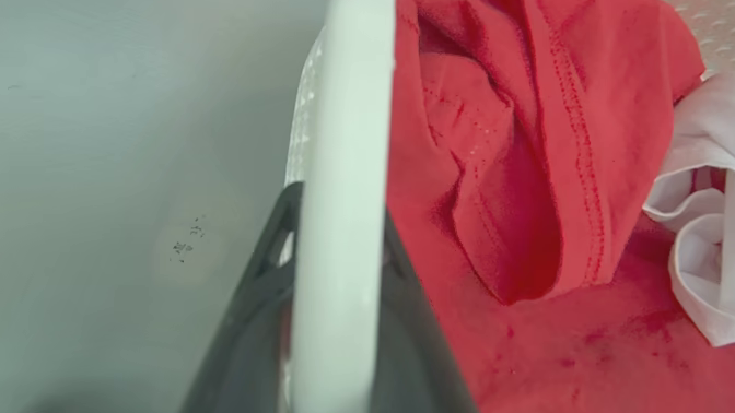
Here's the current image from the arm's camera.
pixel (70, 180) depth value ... 33.6 centimeters
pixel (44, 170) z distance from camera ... 32.7 centimeters
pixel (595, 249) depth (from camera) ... 17.7 centimeters
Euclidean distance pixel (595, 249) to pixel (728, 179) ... 6.8 centimeters
